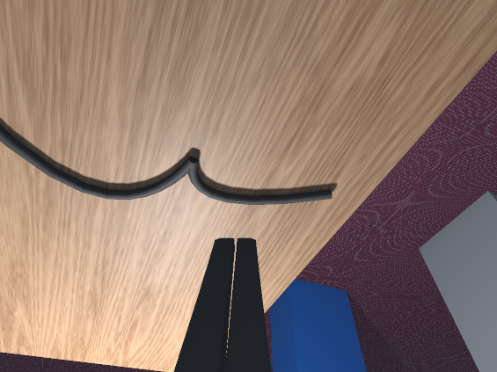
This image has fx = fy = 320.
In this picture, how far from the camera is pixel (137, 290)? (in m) 0.307m
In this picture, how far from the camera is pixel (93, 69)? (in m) 0.167m
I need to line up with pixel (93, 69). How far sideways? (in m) left 0.079m
